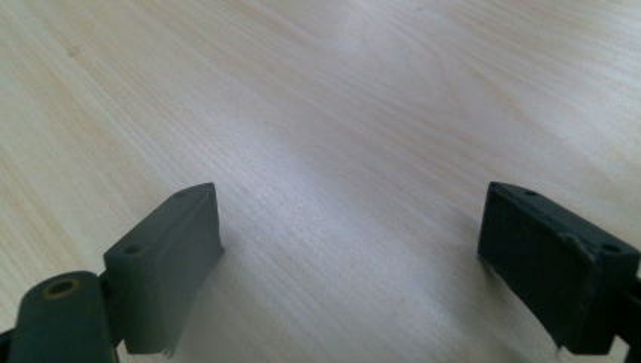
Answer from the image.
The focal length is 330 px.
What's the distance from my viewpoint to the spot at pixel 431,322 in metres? 0.09 metres
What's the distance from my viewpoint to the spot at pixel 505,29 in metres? 0.15 metres
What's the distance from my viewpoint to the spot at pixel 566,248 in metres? 0.06 metres
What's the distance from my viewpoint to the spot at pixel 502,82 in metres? 0.13 metres
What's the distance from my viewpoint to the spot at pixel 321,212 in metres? 0.11 metres
